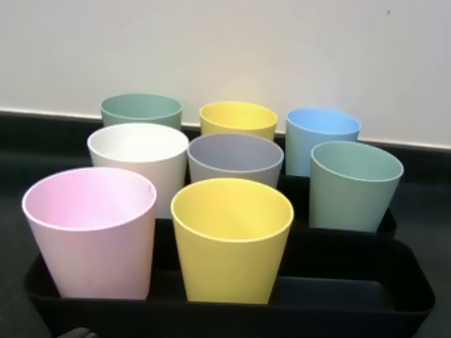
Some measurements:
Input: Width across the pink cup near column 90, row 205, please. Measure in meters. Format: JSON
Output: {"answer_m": 0.067}
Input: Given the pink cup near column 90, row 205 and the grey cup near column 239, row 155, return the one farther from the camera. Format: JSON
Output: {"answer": "grey cup"}
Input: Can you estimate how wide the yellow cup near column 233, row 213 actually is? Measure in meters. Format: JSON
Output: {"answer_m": 0.063}
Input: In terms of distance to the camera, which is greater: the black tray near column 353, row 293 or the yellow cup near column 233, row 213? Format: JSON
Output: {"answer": "black tray"}
